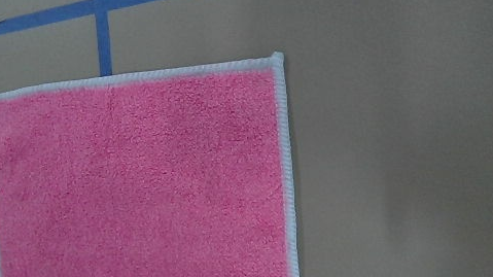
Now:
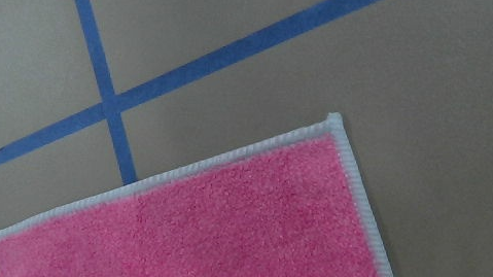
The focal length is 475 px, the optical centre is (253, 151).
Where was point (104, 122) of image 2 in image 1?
[92, 16]
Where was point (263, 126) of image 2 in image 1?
[221, 49]
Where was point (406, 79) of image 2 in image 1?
[339, 35]
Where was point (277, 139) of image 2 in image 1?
[229, 63]
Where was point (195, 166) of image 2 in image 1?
[160, 71]
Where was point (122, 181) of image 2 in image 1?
[100, 72]
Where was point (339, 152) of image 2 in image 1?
[274, 84]
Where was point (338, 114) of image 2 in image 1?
[281, 54]
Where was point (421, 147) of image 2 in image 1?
[337, 94]
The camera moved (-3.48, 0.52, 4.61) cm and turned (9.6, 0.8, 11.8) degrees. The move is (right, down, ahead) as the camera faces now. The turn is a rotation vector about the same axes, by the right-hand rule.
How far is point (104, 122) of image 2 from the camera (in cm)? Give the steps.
In image 1: (92, 16)
Lens distortion: small
Without the rotation = (92, 16) rotated by (-9.6, -0.8, -11.8) degrees = (73, 133)
Parallax in x = 73 - 104 = -31 px
Pixels from centre = 73 - 253 = -180 px
Depth = (focal length × move right - pixels from centre × move ahead) / parallax = (475 × (-3.48) - (-180) × 4.61) / (-31) = (-1653 - (-829.8)) / (-31) = -823.2 / (-31) = 26.6 cm
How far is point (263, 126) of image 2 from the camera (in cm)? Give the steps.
In image 1: (221, 49)
Lens distortion: small
Without the rotation = (221, 49) rotated by (-9.6, -0.8, -11.8) degrees = (203, 139)
Parallax in x = 203 - 263 = -60 px
Pixels from centre = 203 - 253 = -50 px
Depth = (focal length × move right - pixels from centre × move ahead) / parallax = (475 × (-3.48) - (-50) × 4.61) / (-60) = (-1653 - (-230.5)) / (-60) = -1422.5 / (-60) = 23.7 cm
